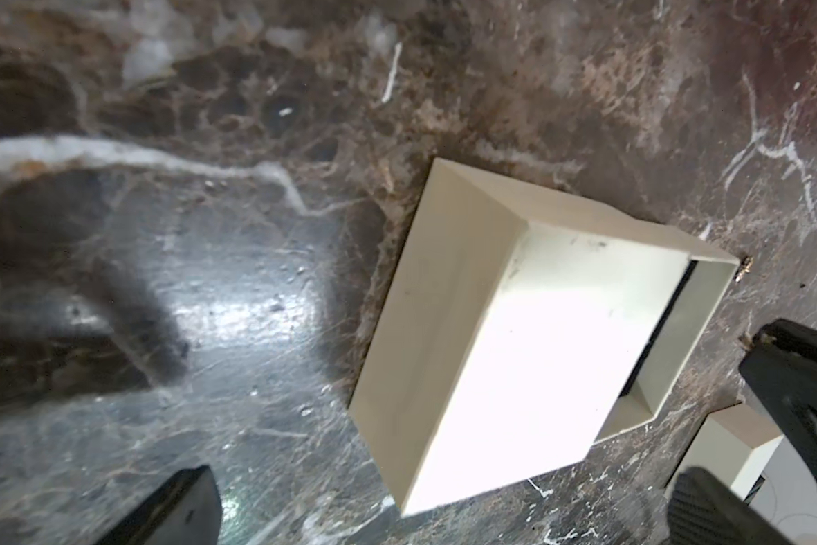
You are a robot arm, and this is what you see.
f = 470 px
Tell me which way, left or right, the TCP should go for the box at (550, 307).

Right, no doubt.

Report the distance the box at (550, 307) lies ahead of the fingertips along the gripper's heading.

Something like 3.0 cm.

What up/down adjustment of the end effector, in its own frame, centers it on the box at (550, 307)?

Move 2.2 cm up.

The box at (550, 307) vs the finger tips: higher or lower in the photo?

The box at (550, 307) is higher in the photo.

